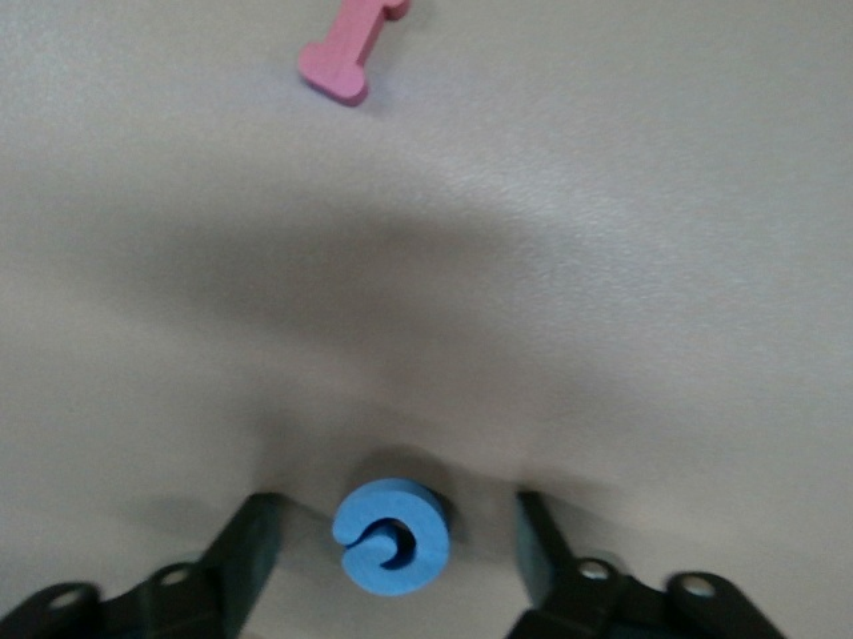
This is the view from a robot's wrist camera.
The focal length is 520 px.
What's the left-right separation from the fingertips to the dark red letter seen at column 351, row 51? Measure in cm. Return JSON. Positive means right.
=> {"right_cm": -0.8}
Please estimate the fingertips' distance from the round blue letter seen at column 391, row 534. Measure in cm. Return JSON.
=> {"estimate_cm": 2.6}
